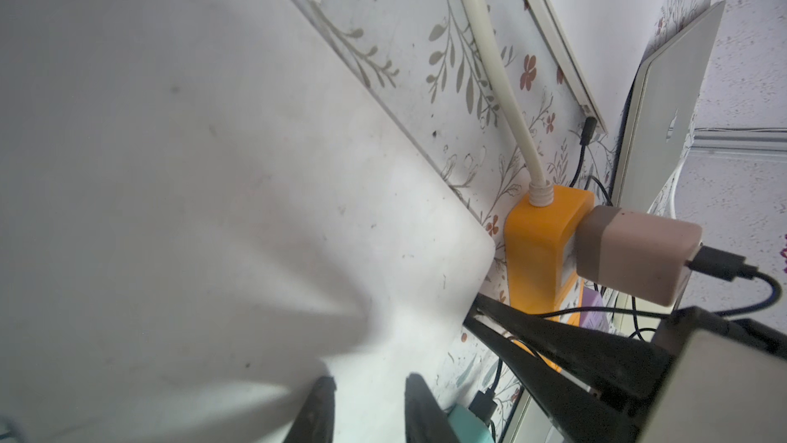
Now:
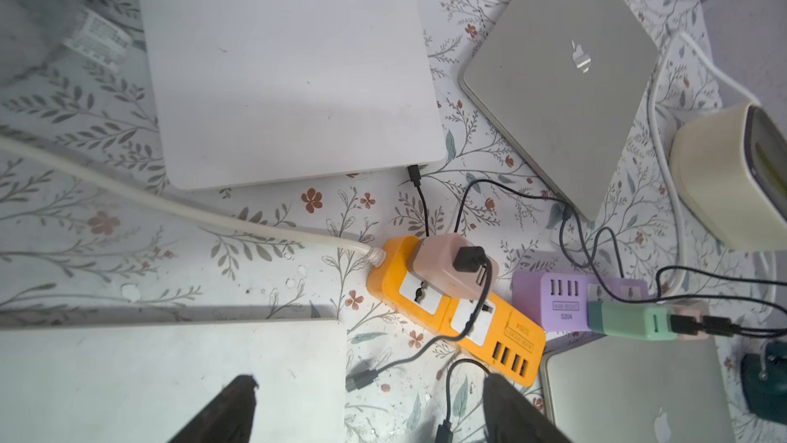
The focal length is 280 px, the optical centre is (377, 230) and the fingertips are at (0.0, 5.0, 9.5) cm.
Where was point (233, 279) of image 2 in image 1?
[431, 101]
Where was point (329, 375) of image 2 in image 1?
[461, 304]
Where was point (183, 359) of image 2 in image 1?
[367, 172]
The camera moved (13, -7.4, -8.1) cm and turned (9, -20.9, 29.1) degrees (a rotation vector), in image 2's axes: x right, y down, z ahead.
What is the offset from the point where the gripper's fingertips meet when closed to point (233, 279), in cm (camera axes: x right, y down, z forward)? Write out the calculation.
Same point in image 1: (431, 101)
Lens distortion: small
Without the rotation = (431, 101) rotated by (-9, 20.9, -29.1) degrees = (472, 104)
Shift in x = 472 - 233 = 239 px
Pixels from centre = 472 - 377 = 95 px
Depth = (focal length * move right - pixels from centre * move ahead) / shift = (280 * 13 - 95 * (-8.1)) / 239 = (3640 - (-769.5)) / 239 = 4409.5 / 239 = 18.4 cm
Right of the camera ≈ -9.4 cm
Down from the camera ≈ 3.0 cm
Offset = (right, down, depth) - fingertips = (-9.4, 3.0, 18.4) - (0.0, 5.0, 9.5) = (-9.4, -2.0, 8.9) cm
Between the fingers? no
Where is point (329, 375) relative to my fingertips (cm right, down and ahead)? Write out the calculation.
Same point in image 1: (461, 304)
Lens distortion: small
Without the rotation = (461, 304) rotated by (-9, 20.9, -29.1) degrees = (646, 279)
Shift in x = 646 - 329 = 317 px
Pixels from centre = 646 - 377 = 269 px
Depth = (focal length * move right - pixels from centre * move ahead) / shift = (280 * 13 - 269 * (-8.1)) / 317 = (3640 - (-2178.9)) / 317 = 5818.9 / 317 = 18.4 cm
Right of the camera ≈ -3.2 cm
Down from the camera ≈ 8.9 cm
Offset = (right, down, depth) - fingertips = (-3.2, 8.9, 18.4) - (0.0, 5.0, 9.5) = (-3.2, 3.9, 8.9) cm
Between the fingers? no
